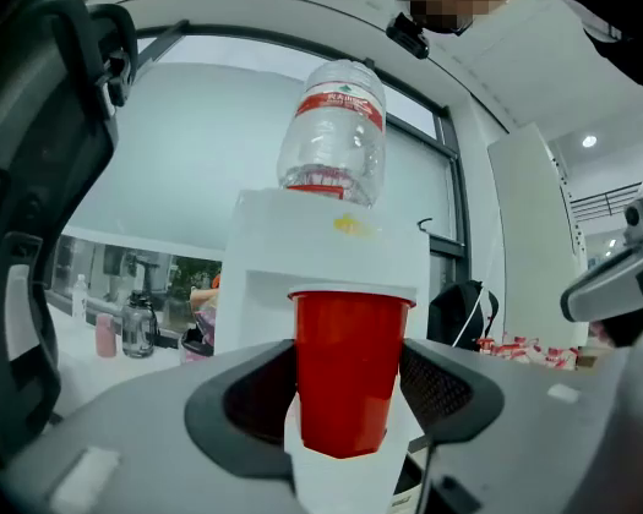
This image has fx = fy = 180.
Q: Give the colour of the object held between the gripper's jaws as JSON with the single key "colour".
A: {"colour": "red"}
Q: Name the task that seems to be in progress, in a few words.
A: Getting water from a dispenser
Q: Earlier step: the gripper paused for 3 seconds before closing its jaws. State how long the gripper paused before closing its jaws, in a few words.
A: 3 seconds
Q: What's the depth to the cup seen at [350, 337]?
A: Approx. 7.0 centimeters.
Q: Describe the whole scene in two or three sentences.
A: A gripper holds a red cup in front of a white water dispenser with a large clear bottle on top. Behind it are wide windows and a white ledge with a few bottles on it. A dark chair is on the left, and a black backpack and a tall pale panel are on the right.
